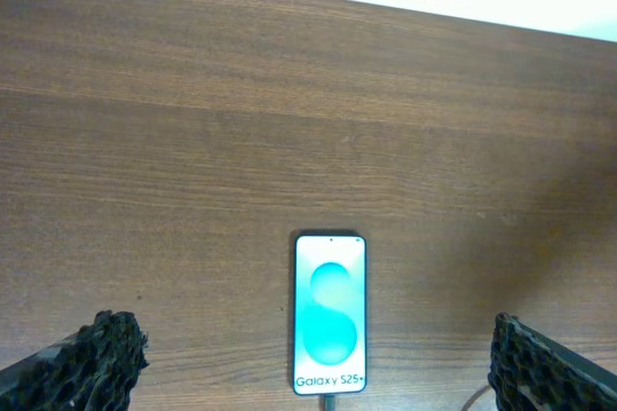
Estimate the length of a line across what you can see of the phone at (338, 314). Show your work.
Physical size ≈ 7.3 cm
Edges: (294, 314), (365, 314)
Size in the image = 365 - 294 = 71 px
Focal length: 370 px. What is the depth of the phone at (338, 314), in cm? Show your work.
Depth = focal length · physical size / size in the image = 370 · 7.3 / 71 = 38.0 cm
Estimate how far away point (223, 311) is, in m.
0.365
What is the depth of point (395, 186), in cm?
41.9
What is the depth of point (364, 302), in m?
0.386
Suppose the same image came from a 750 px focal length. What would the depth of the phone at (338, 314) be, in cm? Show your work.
Depth = focal length · physical size / size in the image = 750 · 7.3 / 71 = 77.1 cm
